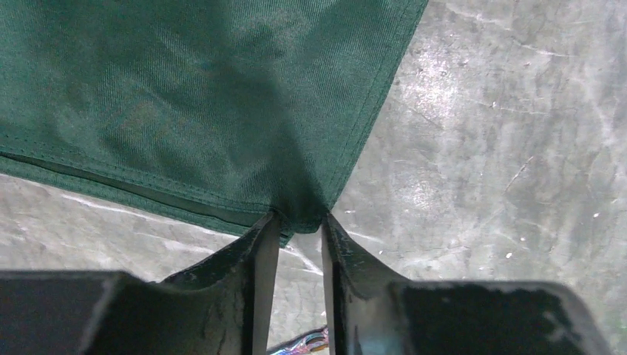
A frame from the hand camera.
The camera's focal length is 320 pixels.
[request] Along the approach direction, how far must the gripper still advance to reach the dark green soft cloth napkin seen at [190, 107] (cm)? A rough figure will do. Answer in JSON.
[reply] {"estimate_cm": 2}
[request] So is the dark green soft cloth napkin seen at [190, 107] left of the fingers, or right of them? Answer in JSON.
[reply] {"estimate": "left"}
